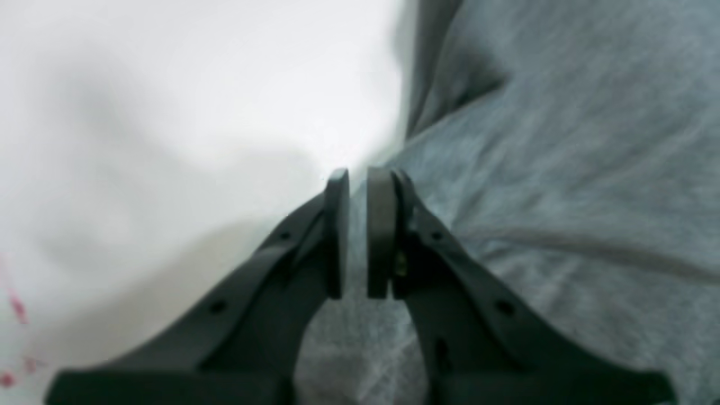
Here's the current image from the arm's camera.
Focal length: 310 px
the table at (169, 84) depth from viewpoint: 6.9 inches.
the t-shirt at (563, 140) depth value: 6.0 inches.
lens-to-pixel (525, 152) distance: 6.1 inches.
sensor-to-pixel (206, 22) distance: 6.8 inches.
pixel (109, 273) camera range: 7.1 inches.
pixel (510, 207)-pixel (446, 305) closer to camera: Pixel (446, 305).
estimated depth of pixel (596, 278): 6.1 inches.
